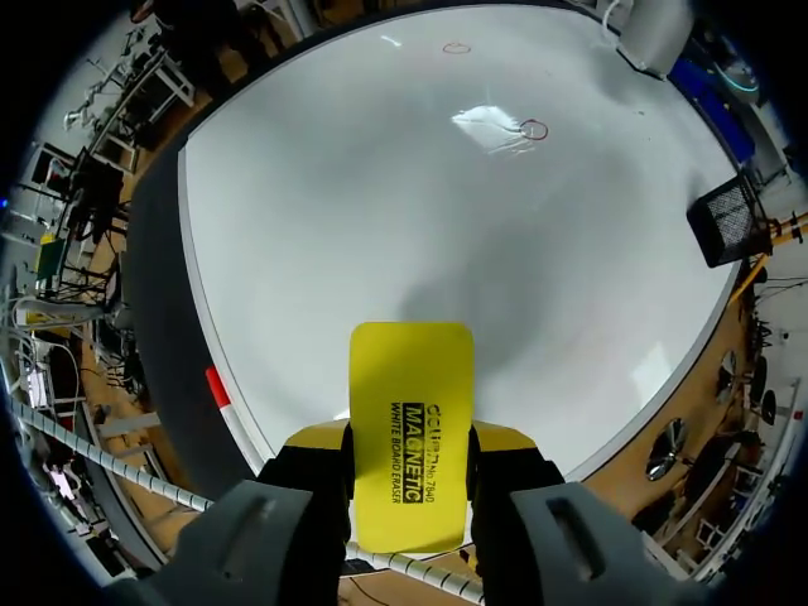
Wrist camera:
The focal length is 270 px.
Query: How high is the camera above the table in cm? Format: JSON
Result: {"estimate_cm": 17.4}
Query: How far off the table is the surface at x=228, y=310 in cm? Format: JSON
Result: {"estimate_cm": 0.0}
